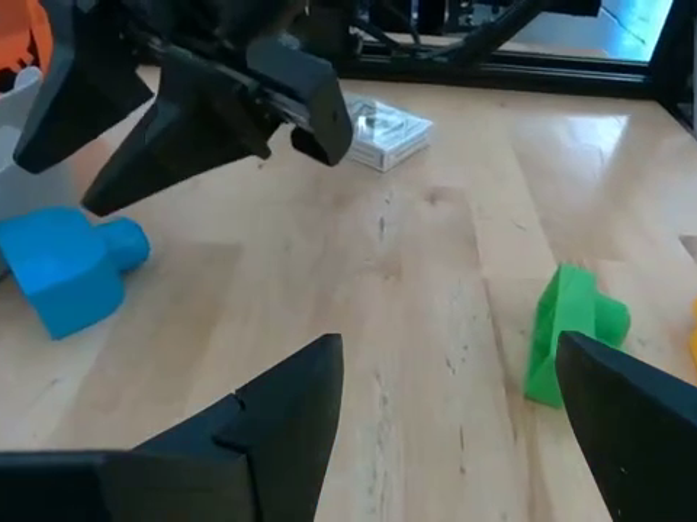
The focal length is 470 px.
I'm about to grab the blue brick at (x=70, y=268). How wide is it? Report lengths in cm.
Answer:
Looks like 6.1 cm.
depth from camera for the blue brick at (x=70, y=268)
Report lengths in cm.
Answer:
That's 21.1 cm.
